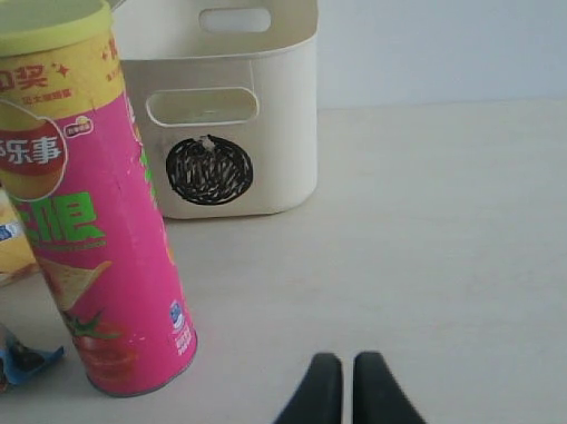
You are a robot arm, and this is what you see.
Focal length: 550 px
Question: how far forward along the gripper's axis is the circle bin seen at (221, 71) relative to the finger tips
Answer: 11.7 inches

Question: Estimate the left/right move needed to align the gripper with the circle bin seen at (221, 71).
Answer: 3.5 inches to the left

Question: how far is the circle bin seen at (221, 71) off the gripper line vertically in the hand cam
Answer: 2.0 inches up

